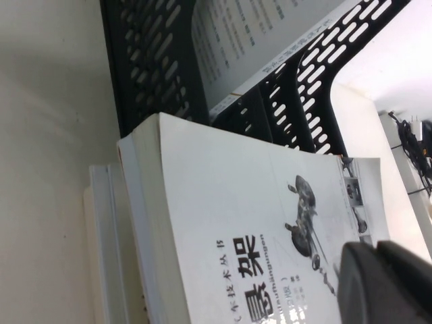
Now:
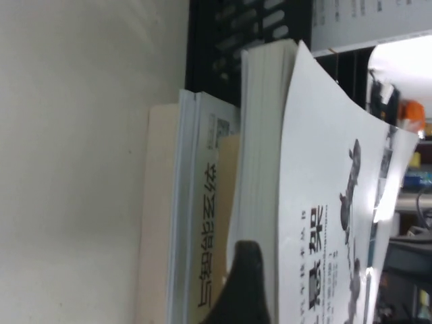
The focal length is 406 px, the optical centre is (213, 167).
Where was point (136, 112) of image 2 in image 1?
[66, 199]
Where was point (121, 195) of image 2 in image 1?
[58, 279]
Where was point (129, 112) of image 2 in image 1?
[56, 201]
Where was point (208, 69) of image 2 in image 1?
hidden
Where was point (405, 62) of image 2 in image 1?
[419, 94]
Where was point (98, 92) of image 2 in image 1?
[17, 189]
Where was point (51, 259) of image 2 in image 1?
out of view
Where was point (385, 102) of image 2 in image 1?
[420, 138]
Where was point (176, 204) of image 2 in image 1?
[101, 273]
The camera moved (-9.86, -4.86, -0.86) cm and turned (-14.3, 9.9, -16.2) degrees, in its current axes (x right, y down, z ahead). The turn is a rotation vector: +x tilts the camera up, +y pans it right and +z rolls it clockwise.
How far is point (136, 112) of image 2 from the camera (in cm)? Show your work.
Same point in image 1: (66, 199)
Lens distortion: small
With the camera's turn undone = (66, 199) rotated by (14.3, -9.9, 16.2) degrees = (-12, 38)
Shift in x = -12 − 136 = -148 px
Pixels from centre = -12 − 213 = -225 px
Depth = (focal length × move right − pixels from centre × move ahead) ÷ shift = (406 × (-9.86) − (-225) × (-0.86)) ÷ (-148) = (-4003.16 − 193.5) ÷ (-148) = -4196.66 ÷ (-148) = 28.4 cm
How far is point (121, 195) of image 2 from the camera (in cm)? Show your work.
Same point in image 1: (58, 279)
Lens distortion: small
With the camera's turn undone = (58, 279) rotated by (14.3, -9.9, 16.2) degrees = (-36, 121)
Shift in x = -36 − 121 = -157 px
Pixels from centre = -36 − 213 = -249 px
Depth = (focal length × move right − pixels from centre × move ahead) ÷ shift = (406 × (-9.86) − (-249) × (-0.86)) ÷ (-157) = (-4003.16 − 214.14) ÷ (-157) = -4217.3 ÷ (-157) = 26.9 cm
